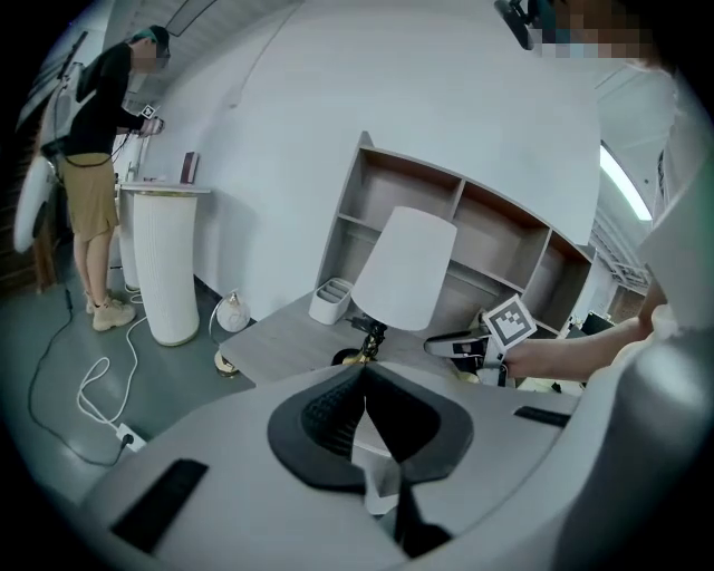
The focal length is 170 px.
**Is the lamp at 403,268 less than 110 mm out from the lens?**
No.

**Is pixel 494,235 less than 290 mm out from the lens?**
No.

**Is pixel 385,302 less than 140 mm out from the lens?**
No.

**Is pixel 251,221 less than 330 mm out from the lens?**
No.

